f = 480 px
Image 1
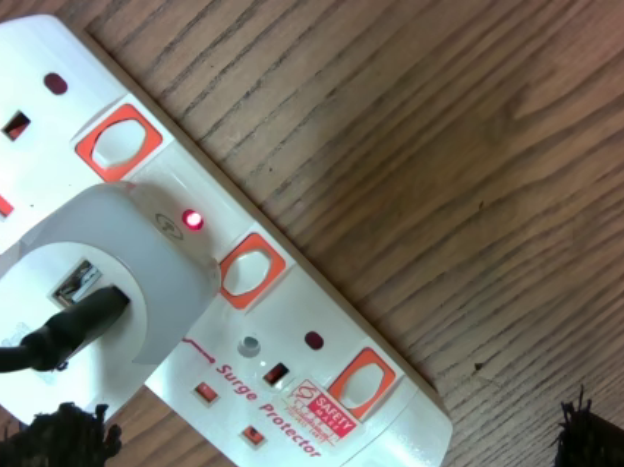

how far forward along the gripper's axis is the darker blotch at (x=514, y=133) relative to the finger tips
9.9 centimeters.

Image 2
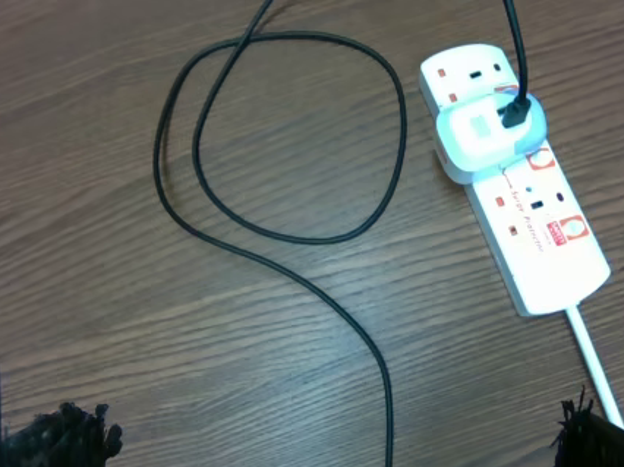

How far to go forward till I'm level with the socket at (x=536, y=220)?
23.6 centimeters.

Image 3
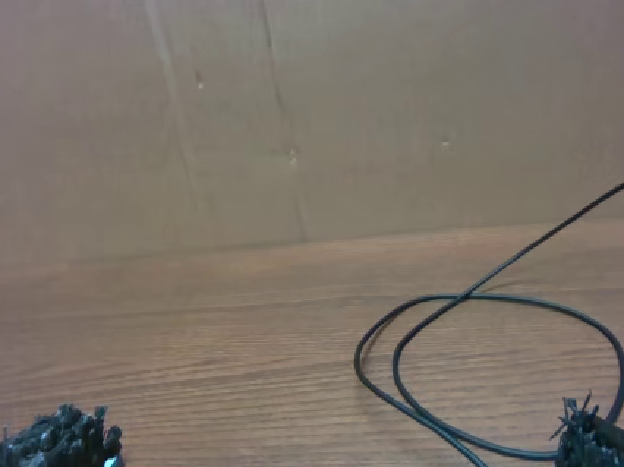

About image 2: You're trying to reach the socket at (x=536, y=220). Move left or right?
Right.

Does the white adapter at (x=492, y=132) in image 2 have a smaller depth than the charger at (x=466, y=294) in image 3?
Yes.

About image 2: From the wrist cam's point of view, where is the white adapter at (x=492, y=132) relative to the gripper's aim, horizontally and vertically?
Right: 10.1 centimeters, up: 2.0 centimeters.

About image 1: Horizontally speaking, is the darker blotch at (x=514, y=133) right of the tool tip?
Yes.

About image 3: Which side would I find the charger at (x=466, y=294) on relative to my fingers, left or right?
Right.

